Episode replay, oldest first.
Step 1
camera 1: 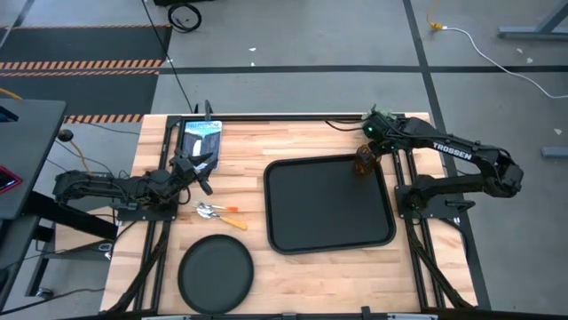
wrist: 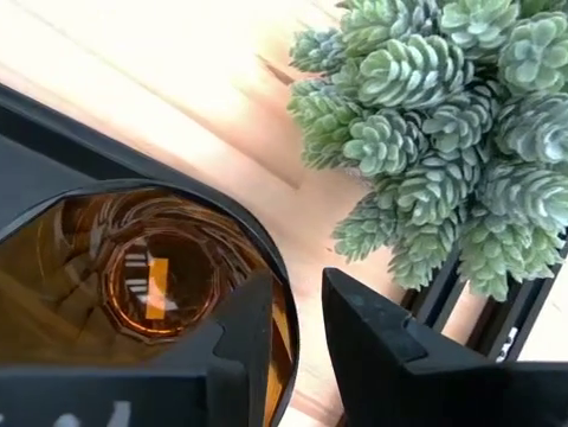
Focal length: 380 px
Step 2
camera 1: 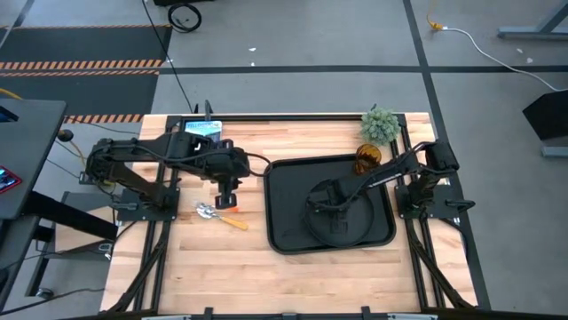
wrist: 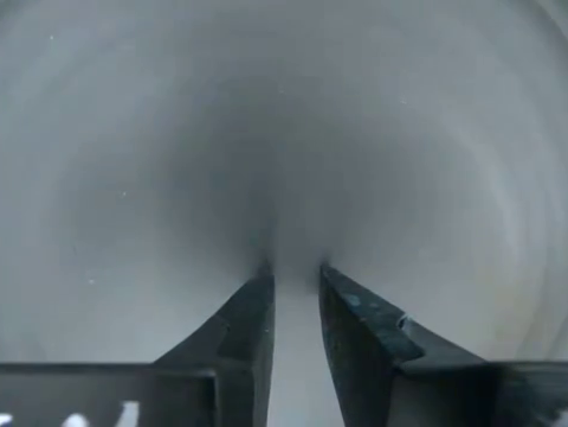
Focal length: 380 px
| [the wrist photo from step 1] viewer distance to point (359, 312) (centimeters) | 8 |
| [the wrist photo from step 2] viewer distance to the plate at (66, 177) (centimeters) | 10 |
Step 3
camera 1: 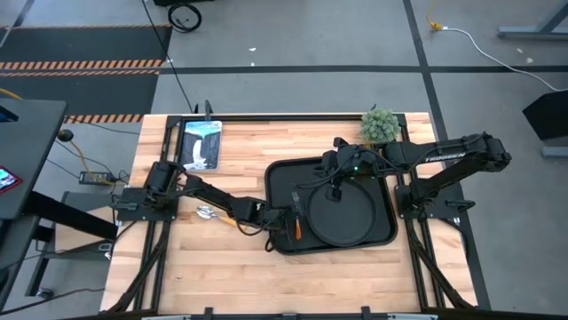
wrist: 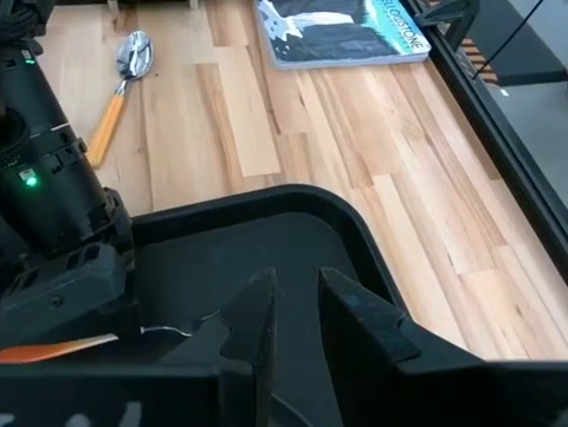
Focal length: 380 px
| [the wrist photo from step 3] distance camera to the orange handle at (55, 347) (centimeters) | 26 |
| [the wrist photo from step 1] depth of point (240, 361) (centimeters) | 6 |
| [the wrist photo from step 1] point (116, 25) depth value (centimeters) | 21 |
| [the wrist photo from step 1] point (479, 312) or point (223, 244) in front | point (223, 244) |
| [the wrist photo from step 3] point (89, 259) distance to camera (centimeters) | 20 |
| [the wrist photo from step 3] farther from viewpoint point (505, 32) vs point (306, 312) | point (505, 32) |
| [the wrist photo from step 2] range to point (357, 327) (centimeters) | 7 |
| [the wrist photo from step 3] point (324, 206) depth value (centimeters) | 38 |
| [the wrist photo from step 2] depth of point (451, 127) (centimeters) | 10 |
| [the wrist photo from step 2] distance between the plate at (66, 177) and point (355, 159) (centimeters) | 7 |
